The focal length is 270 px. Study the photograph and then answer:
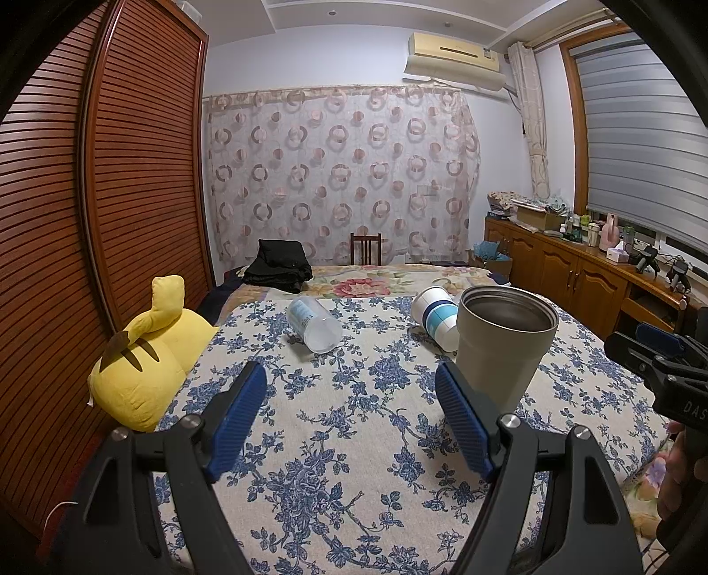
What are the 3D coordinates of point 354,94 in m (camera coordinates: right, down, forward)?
(0.012, -1.558, 1.707)

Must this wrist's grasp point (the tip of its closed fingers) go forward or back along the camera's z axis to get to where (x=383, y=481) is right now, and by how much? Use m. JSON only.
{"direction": "forward", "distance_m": 0.056}

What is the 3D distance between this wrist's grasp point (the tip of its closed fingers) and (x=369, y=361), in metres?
0.225

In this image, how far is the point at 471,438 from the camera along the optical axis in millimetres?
71

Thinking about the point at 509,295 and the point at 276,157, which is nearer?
the point at 509,295

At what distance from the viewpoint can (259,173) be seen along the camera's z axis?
6.236 ft

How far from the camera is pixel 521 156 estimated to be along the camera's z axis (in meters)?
1.901

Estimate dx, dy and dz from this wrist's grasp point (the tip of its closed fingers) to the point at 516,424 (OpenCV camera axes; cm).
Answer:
(5.0, 0.5, -6.5)

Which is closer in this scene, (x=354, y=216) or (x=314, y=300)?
(x=314, y=300)

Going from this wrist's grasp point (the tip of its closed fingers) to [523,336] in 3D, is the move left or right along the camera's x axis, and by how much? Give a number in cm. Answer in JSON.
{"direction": "right", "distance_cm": 11.8}

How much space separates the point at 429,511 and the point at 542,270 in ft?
5.861

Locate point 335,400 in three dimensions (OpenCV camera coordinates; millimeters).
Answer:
(-19, 116, 282)

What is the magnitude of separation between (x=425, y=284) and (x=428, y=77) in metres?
1.788

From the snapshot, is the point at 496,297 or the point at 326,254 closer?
the point at 496,297

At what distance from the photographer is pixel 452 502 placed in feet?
0.527

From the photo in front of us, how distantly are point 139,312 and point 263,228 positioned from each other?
59.33 inches

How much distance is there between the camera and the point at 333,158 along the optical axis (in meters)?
1.910

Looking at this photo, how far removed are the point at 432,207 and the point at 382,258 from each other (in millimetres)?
600

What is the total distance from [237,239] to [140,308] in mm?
1510

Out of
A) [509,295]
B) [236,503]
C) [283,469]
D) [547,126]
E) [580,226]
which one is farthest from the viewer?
[547,126]

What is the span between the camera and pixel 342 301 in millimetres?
517

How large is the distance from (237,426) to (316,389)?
230mm

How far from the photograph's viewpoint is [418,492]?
174 mm

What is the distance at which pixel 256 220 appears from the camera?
204.6 centimetres

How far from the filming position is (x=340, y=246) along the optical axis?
217.7 cm

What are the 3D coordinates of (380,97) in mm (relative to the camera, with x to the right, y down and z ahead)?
(217, -1547, 1722)

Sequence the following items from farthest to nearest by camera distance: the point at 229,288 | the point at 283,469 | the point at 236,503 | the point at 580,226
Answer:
the point at 580,226, the point at 229,288, the point at 283,469, the point at 236,503
